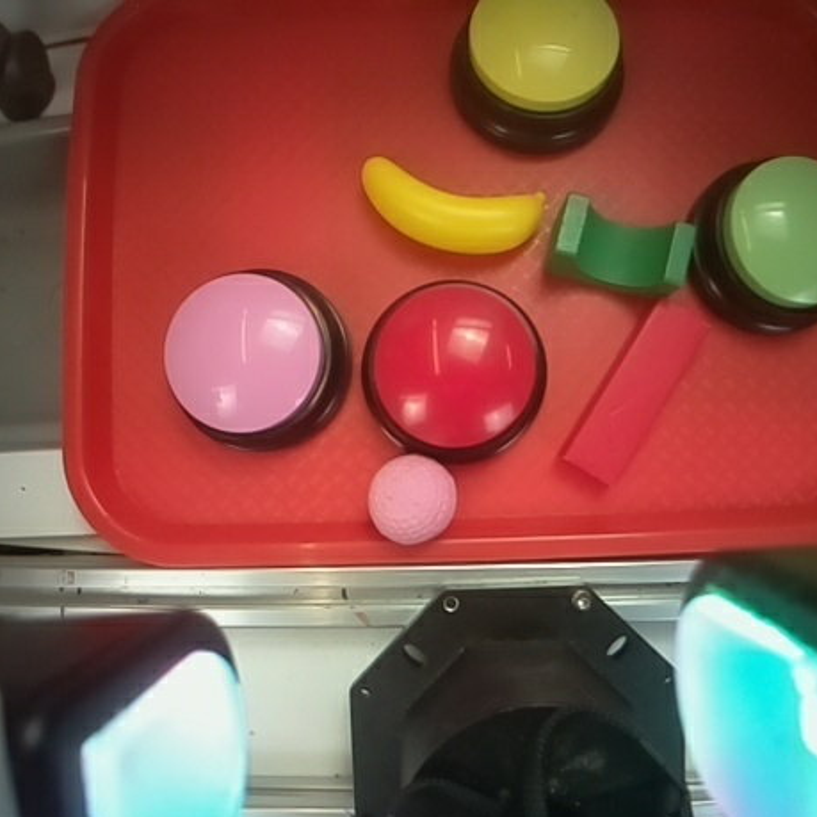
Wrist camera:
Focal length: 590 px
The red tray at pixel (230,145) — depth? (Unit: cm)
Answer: Maybe 28.8cm.
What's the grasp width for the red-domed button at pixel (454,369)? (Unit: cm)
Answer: It's about 8.2cm across.
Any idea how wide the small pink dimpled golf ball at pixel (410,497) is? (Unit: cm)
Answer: 3.9cm wide.
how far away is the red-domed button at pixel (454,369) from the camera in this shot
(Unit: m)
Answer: I'd say 0.259m.
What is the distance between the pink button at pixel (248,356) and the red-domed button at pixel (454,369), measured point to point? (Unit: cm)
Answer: Estimated: 8.9cm.
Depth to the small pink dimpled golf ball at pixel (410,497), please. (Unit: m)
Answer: The depth is 0.254m.
